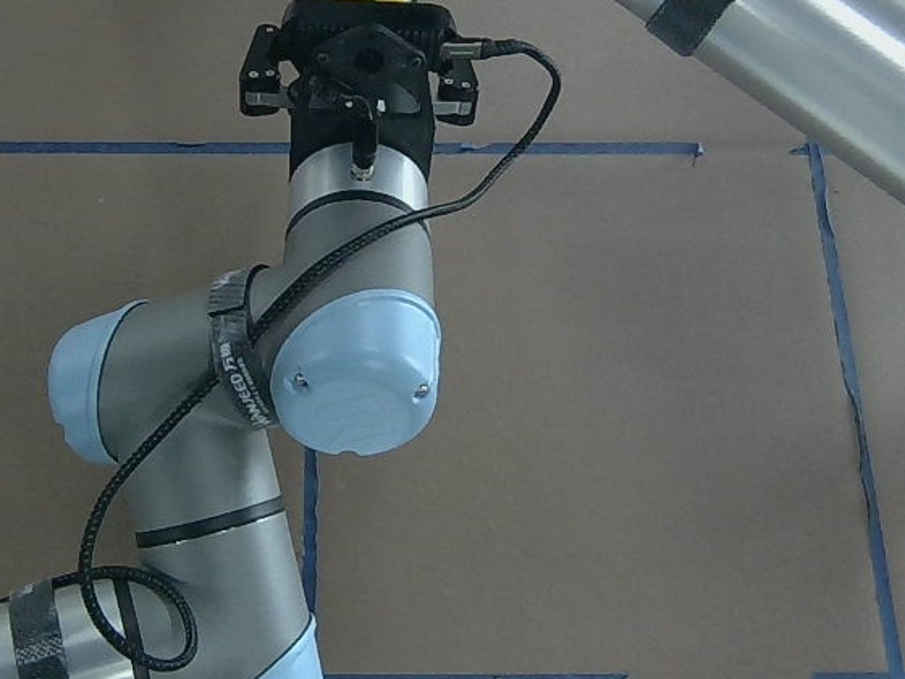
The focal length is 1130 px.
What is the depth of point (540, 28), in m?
0.94
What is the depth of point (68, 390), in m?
0.56
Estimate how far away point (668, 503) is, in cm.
80.1
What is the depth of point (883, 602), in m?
0.78
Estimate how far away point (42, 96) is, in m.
0.91
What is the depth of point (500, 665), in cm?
76.3
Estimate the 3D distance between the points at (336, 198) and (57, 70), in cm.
45.4
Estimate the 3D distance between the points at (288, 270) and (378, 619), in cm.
33.5
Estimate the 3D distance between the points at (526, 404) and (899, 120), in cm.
43.1
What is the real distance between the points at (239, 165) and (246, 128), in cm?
3.3
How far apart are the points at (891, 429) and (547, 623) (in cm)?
29.3
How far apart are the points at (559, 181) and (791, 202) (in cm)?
18.1
